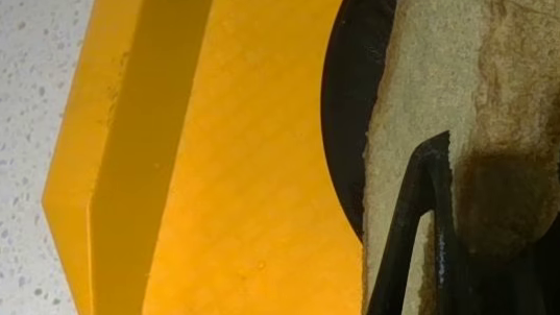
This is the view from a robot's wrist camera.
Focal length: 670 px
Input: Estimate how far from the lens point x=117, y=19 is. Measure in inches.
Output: The camera is 11.3in from point x=117, y=19.
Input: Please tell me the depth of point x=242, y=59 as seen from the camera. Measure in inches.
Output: The depth is 11.4in.
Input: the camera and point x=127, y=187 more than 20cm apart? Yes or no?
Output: yes
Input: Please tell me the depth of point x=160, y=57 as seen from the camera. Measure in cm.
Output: That's 28.7cm.
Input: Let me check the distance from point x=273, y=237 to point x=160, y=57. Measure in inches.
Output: Looks like 3.4in.
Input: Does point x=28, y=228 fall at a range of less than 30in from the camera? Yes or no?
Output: yes
